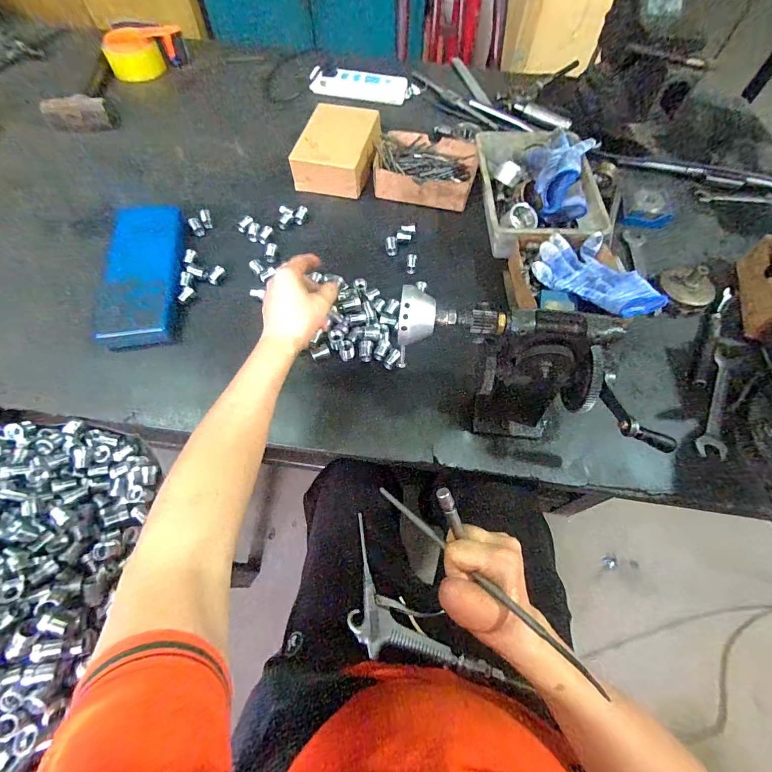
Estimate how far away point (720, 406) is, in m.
0.49
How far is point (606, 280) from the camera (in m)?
0.49
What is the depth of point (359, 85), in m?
0.79
